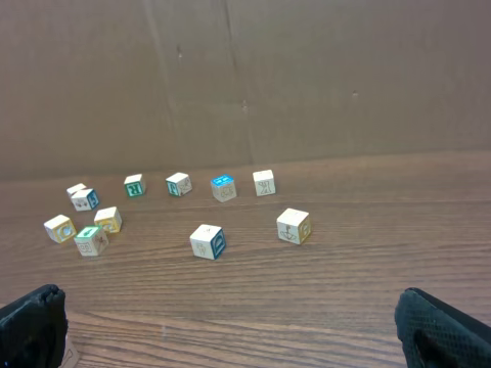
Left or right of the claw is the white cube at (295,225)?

Right

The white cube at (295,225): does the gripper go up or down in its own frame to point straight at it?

Down

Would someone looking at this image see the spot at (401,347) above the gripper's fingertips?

No

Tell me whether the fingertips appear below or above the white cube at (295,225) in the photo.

Below

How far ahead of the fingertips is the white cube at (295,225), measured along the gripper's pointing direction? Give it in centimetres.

26.7cm

